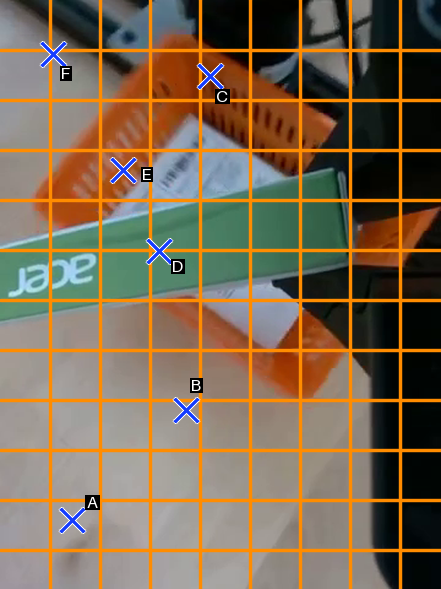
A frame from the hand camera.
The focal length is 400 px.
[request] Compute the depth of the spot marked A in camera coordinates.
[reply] 0.196 metres
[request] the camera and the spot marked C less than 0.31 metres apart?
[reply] yes
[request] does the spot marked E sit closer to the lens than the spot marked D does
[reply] no
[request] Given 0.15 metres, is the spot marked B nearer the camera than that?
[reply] no
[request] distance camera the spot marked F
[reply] 0.303 metres
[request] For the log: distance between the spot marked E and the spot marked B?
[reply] 0.136 metres
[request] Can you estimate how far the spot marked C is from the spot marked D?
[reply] 0.179 metres
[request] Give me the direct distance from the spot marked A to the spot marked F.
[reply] 0.322 metres
